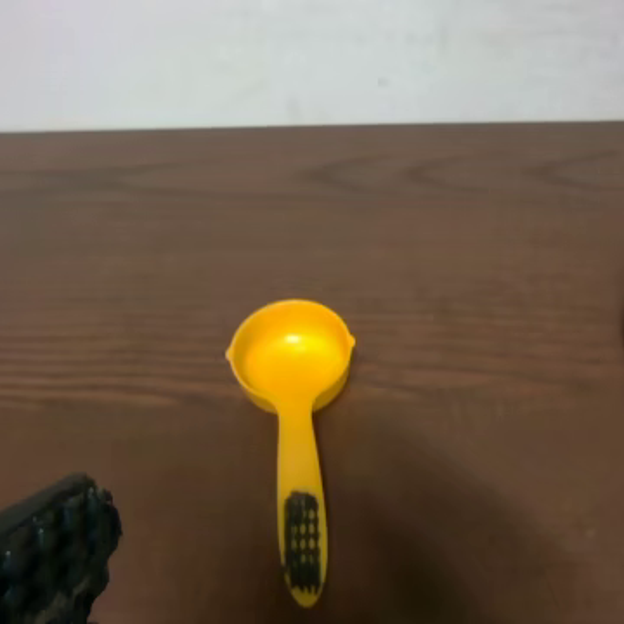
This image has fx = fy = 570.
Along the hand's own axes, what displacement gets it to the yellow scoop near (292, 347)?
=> left by 5.2 centimeters / down by 8.8 centimeters / forward by 21.1 centimeters
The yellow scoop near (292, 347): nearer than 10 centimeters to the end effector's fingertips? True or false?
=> false
